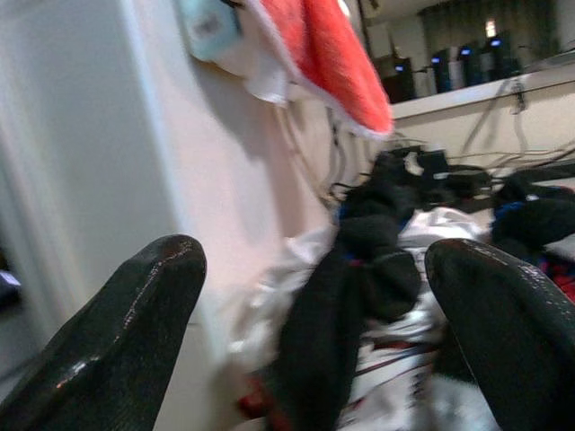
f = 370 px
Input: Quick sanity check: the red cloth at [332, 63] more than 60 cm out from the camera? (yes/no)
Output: No.
